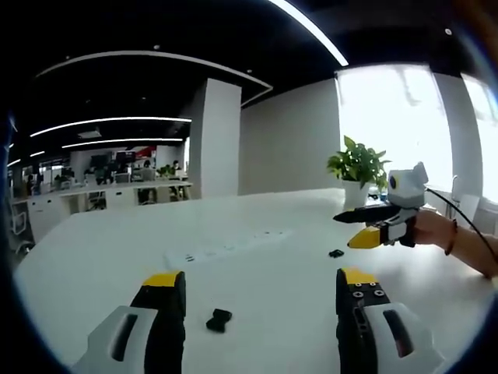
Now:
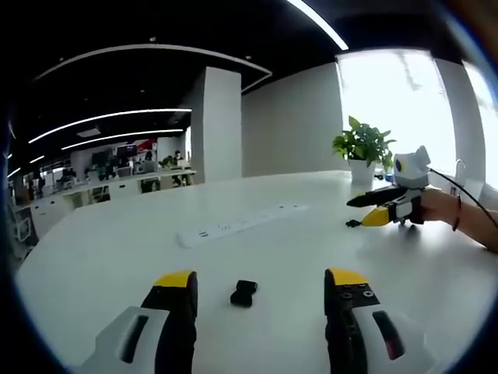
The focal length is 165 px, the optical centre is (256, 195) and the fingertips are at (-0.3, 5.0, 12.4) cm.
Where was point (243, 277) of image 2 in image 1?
[222, 305]
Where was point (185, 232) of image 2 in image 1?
[173, 255]
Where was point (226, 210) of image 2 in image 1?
[216, 233]
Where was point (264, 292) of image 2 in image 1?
[241, 320]
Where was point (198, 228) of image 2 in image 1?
[186, 250]
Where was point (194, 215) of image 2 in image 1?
[185, 234]
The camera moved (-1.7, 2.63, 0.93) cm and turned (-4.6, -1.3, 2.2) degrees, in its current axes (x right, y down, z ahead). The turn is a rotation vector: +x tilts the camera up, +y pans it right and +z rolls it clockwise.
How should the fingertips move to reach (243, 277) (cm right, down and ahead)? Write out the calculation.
In image 1: (222, 305)
Lens distortion: too large to triangulate
Estimated depth ≈ 16.0 cm
Right of the camera ≈ -1.3 cm
Down from the camera ≈ 8.6 cm
From the fingertips = (right, down, depth) - fingertips = (-1.3, 8.6, 16.0) - (-0.3, 5.0, 12.4) = (-1.0, 3.6, 3.6) cm
Between the fingers? no
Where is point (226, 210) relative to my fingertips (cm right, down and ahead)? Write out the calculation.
In image 1: (216, 233)
Lens distortion: too large to triangulate
Estimated depth ≈ 38.0 cm
Right of the camera = (x - centre x) * depth / focal length = (226 - 256) * 38.0 / 165 = -6.9 cm
Down from the camera = (y - centre y) * depth / focal length = (210 - 195) * 38.0 / 165 = 3.5 cm
From the fingertips = (right, down, depth) - fingertips = (-6.9, 3.5, 38.0) - (-0.3, 5.0, 12.4) = (-6.6, -1.5, 25.6) cm
Between the fingers? no
